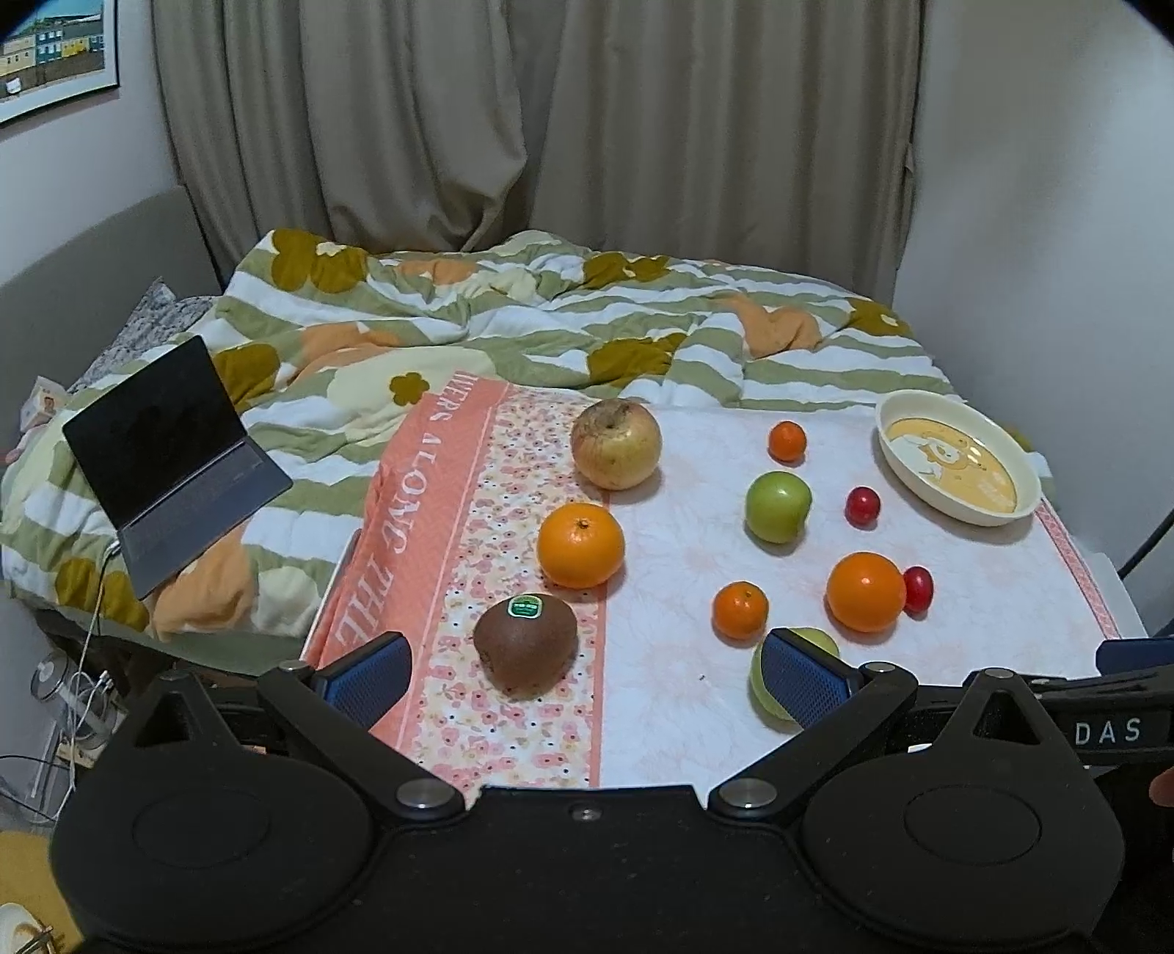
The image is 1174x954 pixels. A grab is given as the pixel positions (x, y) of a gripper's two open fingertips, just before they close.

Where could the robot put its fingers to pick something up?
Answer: [[806, 575], [907, 640]]

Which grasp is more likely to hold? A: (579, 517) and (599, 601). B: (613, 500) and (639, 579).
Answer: A

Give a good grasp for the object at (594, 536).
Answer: [[518, 577], [634, 534]]

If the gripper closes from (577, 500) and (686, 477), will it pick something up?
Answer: No

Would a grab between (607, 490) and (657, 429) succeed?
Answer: Yes

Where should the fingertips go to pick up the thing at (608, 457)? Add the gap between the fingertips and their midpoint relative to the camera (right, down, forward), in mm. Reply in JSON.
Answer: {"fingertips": [[558, 447], [672, 454]], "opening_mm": 90, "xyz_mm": [21, -49, 429]}

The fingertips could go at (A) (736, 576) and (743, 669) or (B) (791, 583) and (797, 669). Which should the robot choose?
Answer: A

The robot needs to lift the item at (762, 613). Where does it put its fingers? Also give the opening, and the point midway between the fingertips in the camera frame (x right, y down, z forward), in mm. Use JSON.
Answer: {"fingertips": [[696, 604], [776, 635]], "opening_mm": 58, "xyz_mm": [96, 70, 345]}

